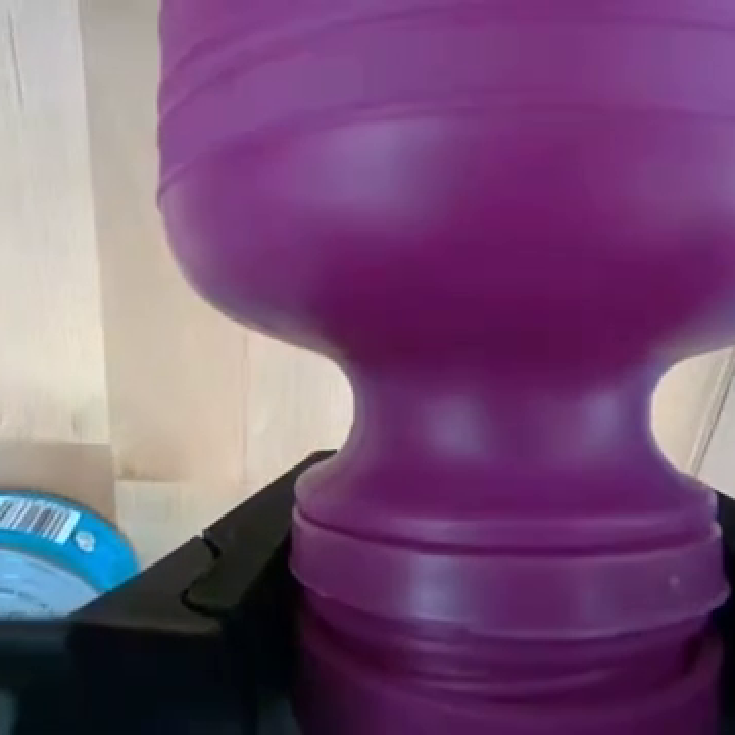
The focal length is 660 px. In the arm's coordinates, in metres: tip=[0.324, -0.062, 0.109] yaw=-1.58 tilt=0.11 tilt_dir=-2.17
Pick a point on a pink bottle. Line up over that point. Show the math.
Pink bottle: at (511, 194)
Spot straight below the gripper: (414, 268)
Error right in the image ≈ -0.005 m (measured parallel to the ground, though from here the point appears right of the landing spot)
Error up in the image ≈ 0.051 m
Image right, in the arm's axes = (cos(yaw), sin(yaw)) = (cos(-1.58), sin(-1.58)) = (-0.009, -1.000)
Image up, in the arm's axes = (-sin(yaw), cos(yaw)) = (1.000, -0.009)
Move = error right × image right + error up × image up = -0.005 × (-0.009, -1.000) + 0.051 × (1.000, -0.009) = (0.051, 0.005) m
New position = tip + move = (0.324, -0.062) + (0.051, 0.005) = (0.375, -0.057) m
Distance to move = √(0.051² + 0.005²) = 0.051 m
Lined up to begin with (within 0.02 m)? 0.051 ≥ 0.02, so no
